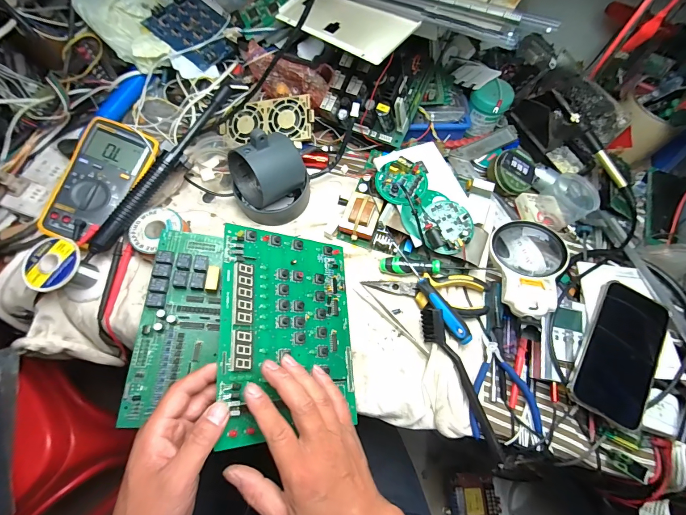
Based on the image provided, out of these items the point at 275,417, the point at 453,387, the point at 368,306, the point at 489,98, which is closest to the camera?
the point at 275,417

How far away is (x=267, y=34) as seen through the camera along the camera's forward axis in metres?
0.48

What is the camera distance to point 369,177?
484mm

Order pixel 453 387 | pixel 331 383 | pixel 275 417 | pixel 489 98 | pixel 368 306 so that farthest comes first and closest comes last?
pixel 489 98 → pixel 368 306 → pixel 453 387 → pixel 331 383 → pixel 275 417

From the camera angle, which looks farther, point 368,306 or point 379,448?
point 379,448

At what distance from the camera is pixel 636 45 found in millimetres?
512

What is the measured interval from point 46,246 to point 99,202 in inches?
3.30

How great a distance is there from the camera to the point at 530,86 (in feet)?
1.80

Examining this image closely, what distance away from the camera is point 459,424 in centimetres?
39.3

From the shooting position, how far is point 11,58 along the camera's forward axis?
0.54 meters

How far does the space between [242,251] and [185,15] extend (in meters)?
0.43

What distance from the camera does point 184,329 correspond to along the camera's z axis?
1.309 ft

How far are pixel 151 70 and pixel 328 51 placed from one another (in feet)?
0.91

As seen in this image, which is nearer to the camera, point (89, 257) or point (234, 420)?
point (234, 420)

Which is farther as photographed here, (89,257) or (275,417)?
(89,257)

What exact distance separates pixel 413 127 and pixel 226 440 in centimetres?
47.0

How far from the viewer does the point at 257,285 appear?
361 mm

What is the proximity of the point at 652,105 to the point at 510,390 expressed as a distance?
0.43m

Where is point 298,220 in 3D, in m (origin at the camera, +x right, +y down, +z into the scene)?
(-0.066, -0.055, 0.492)

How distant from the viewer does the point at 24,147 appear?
1.574 ft

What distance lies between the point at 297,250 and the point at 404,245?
0.15m

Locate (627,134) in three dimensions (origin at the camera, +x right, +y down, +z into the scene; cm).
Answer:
(42.9, -18.5, 50.6)

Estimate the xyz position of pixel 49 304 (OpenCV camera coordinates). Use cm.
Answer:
(-36.8, 5.9, 42.0)
